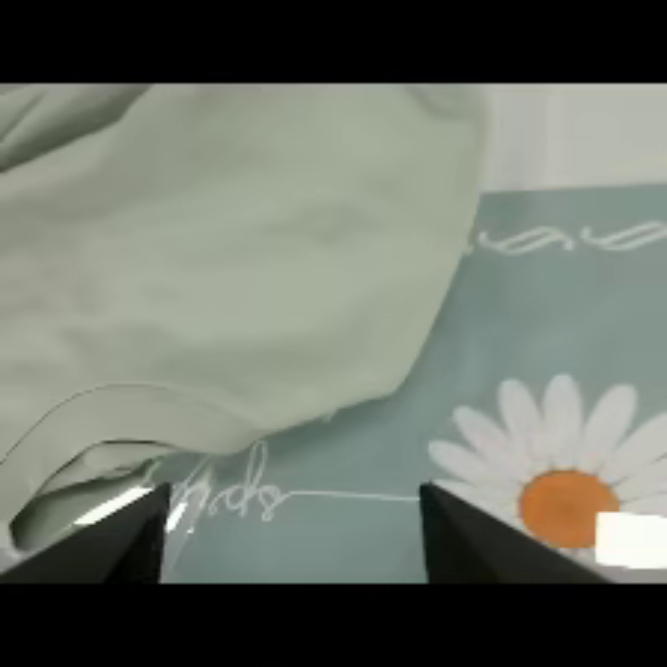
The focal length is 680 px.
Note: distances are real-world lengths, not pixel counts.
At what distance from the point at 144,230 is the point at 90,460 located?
0.392 ft

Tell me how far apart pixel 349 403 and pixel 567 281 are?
3.96 inches

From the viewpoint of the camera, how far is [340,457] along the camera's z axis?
0.31 meters

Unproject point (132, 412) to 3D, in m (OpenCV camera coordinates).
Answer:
(-0.076, 0.020, 0.330)

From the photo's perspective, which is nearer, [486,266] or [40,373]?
[486,266]

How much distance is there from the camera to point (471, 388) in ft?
0.92

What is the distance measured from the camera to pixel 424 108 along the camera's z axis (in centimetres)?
25.0

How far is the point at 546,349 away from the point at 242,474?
0.490ft

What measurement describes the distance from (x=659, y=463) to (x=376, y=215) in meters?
0.15

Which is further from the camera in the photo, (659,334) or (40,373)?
(40,373)

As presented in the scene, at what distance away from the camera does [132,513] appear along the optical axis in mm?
168

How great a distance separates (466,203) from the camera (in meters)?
0.26

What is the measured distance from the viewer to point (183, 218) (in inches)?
11.49

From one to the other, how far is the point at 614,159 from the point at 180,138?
0.16m

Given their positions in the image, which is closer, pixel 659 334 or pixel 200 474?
pixel 659 334

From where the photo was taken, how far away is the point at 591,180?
0.24m

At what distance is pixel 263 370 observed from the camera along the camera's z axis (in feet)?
1.00

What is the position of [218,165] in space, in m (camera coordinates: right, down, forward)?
(-0.029, -0.084, 0.279)

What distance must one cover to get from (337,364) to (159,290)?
0.286 feet

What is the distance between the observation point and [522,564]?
5.50 inches

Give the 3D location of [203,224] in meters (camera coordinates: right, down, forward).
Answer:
(-0.036, -0.062, 0.290)
